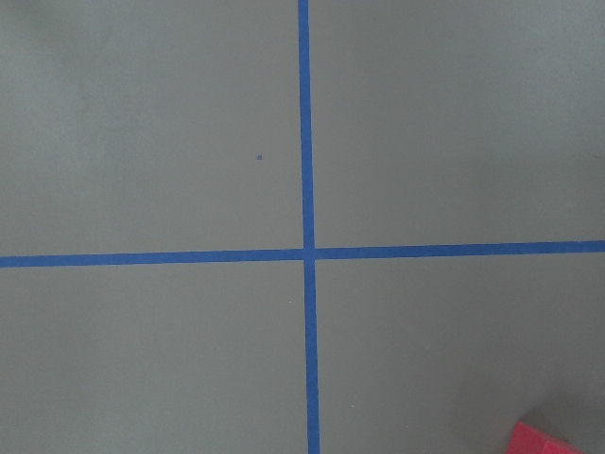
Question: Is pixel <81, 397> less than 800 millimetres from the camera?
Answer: yes

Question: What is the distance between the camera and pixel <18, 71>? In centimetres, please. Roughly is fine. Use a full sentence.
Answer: Relative to the camera, pixel <18, 71> sits at a depth of 43 centimetres.

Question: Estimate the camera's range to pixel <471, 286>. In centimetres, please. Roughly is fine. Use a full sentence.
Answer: The camera sees pixel <471, 286> at a depth of 38 centimetres.

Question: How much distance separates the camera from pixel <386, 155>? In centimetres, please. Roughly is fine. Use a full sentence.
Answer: Pixel <386, 155> sits 40 centimetres from the camera.

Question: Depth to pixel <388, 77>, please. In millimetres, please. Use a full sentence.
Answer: Relative to the camera, pixel <388, 77> sits at a depth of 408 millimetres.

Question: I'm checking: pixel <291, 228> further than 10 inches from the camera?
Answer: yes

